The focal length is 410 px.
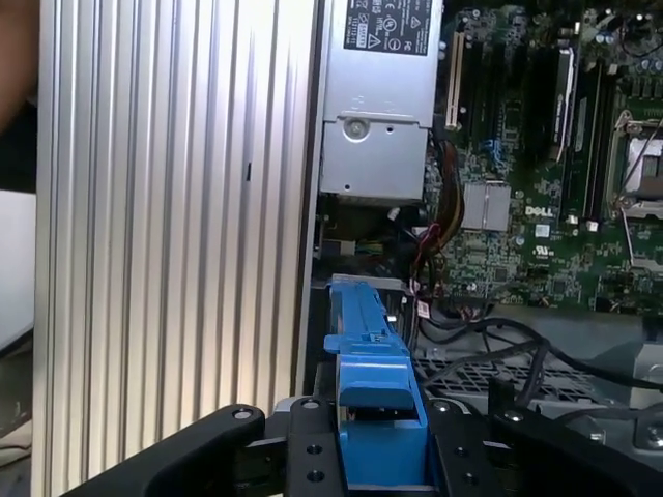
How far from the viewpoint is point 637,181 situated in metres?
0.39

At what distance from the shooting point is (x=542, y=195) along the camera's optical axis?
398 mm

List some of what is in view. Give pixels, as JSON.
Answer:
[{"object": "loose black cables", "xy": [487, 331]}]

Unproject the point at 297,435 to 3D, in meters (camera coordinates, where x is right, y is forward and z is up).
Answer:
(-0.008, 0.095, -0.042)

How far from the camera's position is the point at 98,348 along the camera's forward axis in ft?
1.49

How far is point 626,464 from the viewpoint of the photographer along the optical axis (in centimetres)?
8.7

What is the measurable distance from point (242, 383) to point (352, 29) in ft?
1.18

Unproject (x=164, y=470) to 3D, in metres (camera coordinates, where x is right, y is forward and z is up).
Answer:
(-0.034, 0.083, -0.044)

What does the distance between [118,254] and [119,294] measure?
45 millimetres

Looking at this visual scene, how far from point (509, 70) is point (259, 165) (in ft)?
0.87

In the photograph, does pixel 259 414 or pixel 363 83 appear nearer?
pixel 259 414

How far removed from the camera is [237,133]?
433 millimetres

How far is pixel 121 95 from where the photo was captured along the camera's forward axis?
43.5 centimetres

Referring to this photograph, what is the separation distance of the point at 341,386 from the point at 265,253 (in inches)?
13.55

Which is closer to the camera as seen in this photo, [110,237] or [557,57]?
[557,57]

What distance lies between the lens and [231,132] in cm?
43.3

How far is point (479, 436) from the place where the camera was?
3.79 inches

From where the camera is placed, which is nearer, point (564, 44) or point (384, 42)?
point (384, 42)
